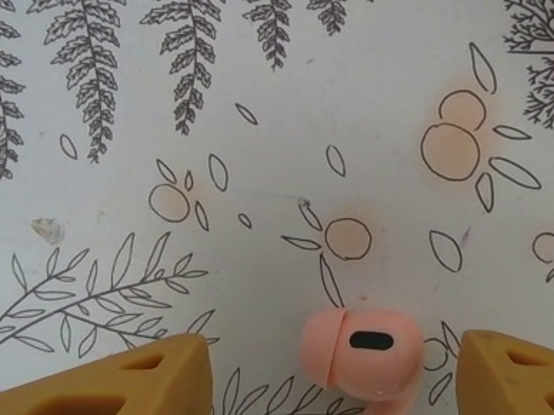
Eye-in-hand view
Q: how far away is the point at (189,30) from the camera in this shot
Roughly is fine. Say it as you would aloud.
A: one hundred three millimetres
Q: Check whether the distance from the camera to the point at (223,365) exceeds 200 millimetres.
A: no
Q: Does the point at (351,414) fall at a range of less than 160 millimetres from the camera?
A: yes
Q: Would you say the point at (227,156) sits under 210 millimetres away from the camera?
A: yes
Q: Looking at this photo, what's the depth of the point at (77,127)? Roughly is fine. Say it as you would aloud.
A: one hundred nine millimetres
Q: please estimate depth for the point at (39,350)
Roughly is fine. Say it as you would aloud.
A: one hundred eighteen millimetres
Q: What is the depth value of the point at (304,257)? Roughly is fine. Say it as you would aloud.
A: one hundred five millimetres
